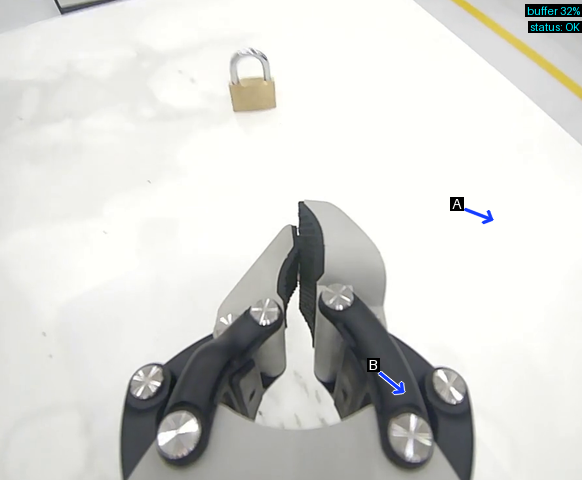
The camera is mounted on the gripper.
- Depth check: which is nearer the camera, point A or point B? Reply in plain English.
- I'd say point B.
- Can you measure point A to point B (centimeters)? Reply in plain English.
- Around 24.5 cm.
